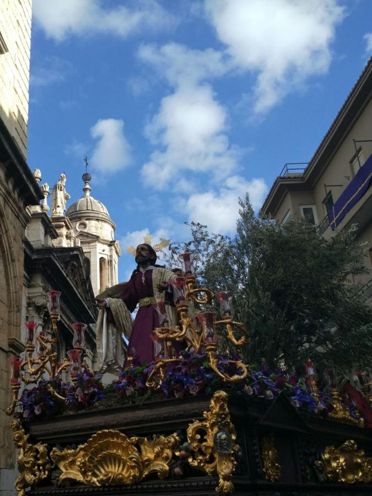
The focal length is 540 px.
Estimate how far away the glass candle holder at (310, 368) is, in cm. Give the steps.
Edge pixels: (308, 358), (313, 376)
Actual size ~ 24.5 cm
Size in pixels = sqrt((313 - 308)**2 + (376 - 358)**2) = 19 px
Distance = focal length * actual size / size in pixels = 540 * 24.5 / 19 = 696.3 cm
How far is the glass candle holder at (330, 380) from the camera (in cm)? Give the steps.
Edge pixels: (328, 368), (333, 389)
Actual size ~ 27.7 cm
Size in pixels = sqrt((333 - 328)**2 + (389 - 368)**2) = 22 px
Distance = focal length * actual size / size in pixels = 540 * 27.7 / 22 = 679.9 cm
